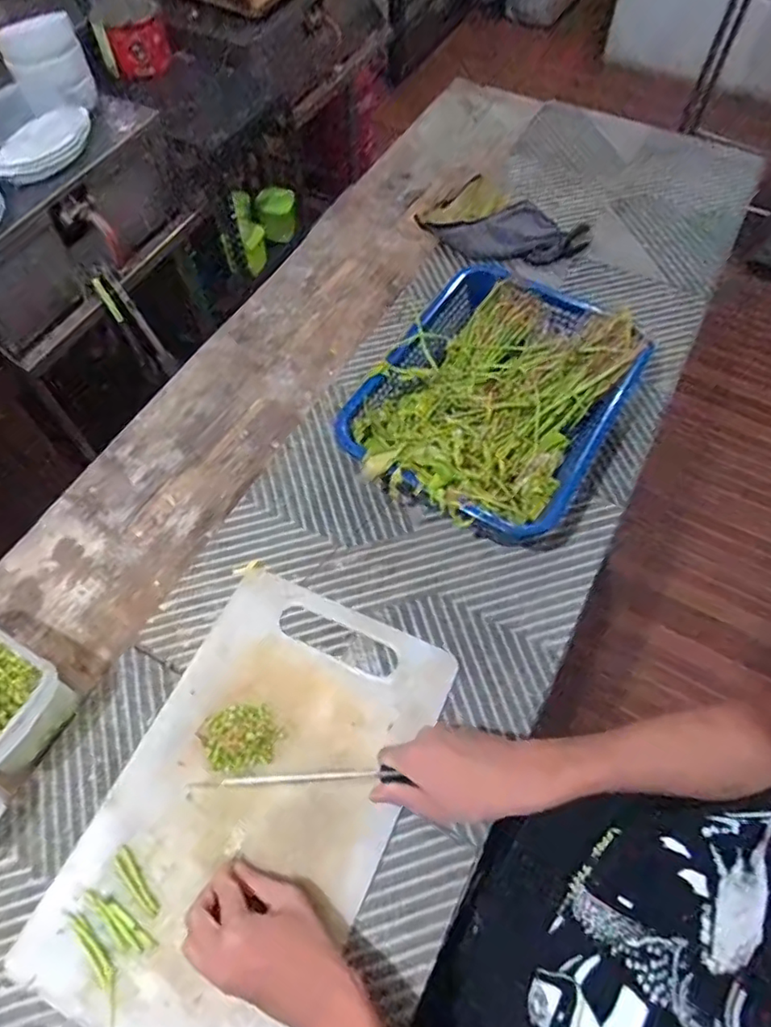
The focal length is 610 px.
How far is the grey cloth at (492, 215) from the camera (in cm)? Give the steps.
Endpoints: (416, 215), (589, 242)
True span ≈ 26.1 cm
Span in the image = √((589 - 416)² + (242 - 215)²) = 175 px
Distance = focal length · true span / span in the image = 610 · 26.1 / 175 = 91.0 cm
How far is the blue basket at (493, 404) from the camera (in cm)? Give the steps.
Endpoints: (552, 290), (436, 508)
True span ≈ 29.1 cm
Span in the image = √((552 - 436)² + (508 - 290)²) = 247 px
Distance = focal length · true span / span in the image = 610 · 29.1 / 247 = 71.9 cm
